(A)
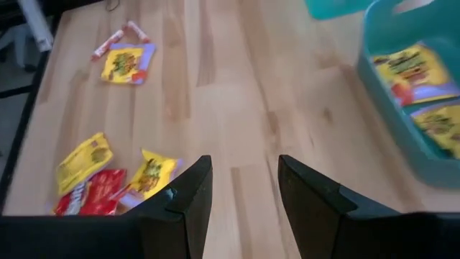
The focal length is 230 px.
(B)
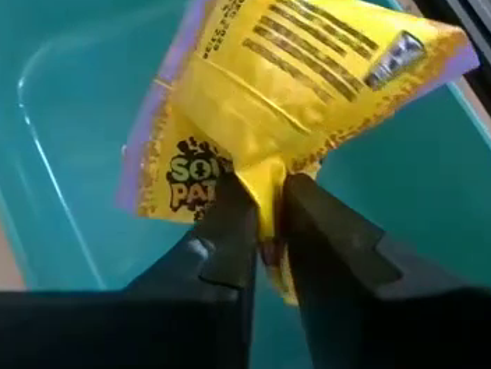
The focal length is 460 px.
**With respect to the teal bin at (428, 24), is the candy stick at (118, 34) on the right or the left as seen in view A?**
left

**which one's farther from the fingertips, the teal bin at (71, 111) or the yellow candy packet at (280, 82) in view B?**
the teal bin

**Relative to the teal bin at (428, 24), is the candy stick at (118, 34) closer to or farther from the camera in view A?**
farther

